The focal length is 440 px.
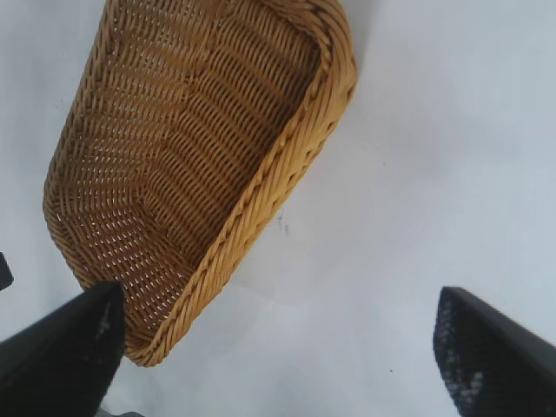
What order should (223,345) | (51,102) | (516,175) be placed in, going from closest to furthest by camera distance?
(516,175) < (223,345) < (51,102)

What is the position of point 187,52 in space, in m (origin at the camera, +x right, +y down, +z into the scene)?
(-0.072, -0.113, 0.345)

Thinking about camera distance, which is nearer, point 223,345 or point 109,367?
point 109,367

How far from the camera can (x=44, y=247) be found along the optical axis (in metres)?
0.507

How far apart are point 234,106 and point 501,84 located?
0.183 m

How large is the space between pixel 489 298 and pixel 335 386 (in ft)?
0.404

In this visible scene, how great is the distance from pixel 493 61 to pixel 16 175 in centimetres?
52.0

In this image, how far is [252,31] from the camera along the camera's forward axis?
0.326 m

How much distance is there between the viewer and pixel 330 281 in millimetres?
310

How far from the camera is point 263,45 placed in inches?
12.67

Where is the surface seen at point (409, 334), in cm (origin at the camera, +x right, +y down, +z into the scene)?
(8.1, 8.5, 28.2)

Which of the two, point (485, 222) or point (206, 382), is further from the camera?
point (206, 382)

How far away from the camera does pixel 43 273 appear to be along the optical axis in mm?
510

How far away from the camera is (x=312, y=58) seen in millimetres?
301

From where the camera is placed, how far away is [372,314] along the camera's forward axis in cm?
29.5

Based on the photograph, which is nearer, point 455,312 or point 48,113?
point 455,312

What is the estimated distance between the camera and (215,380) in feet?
1.231

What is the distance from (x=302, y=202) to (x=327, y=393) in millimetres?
136

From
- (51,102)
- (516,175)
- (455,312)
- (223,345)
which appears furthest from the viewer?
(51,102)

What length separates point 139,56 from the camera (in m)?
0.331

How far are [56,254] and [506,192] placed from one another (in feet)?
1.479

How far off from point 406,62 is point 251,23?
0.388 ft

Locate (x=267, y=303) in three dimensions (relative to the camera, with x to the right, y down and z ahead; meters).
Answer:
(-0.011, 0.080, 0.341)
